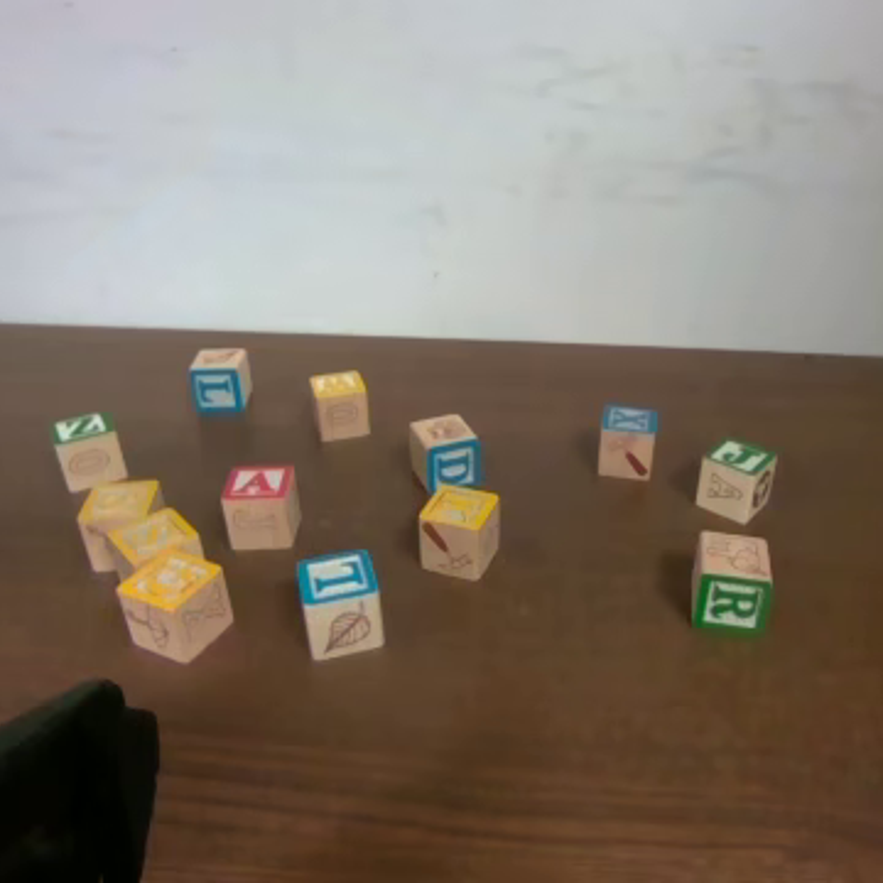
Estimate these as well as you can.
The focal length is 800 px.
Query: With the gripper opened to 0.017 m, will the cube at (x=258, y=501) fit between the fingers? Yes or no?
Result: No.
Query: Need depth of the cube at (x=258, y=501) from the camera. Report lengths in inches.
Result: 15.1 in.
